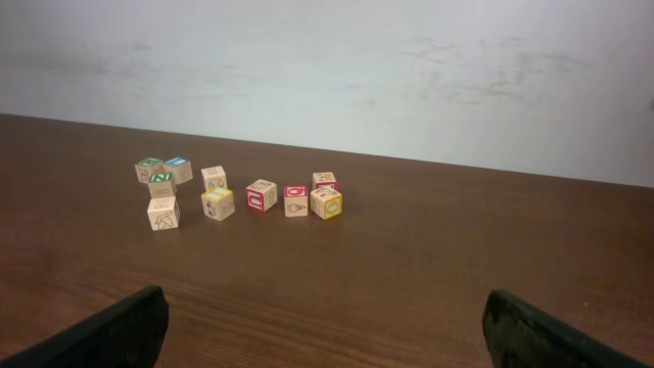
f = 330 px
Distance from the end of the fingers to the snail block at (296, 193), please. Use a full sentence.
=> The snail block at (296, 193) is located 13.7 inches from the end effector's fingertips.
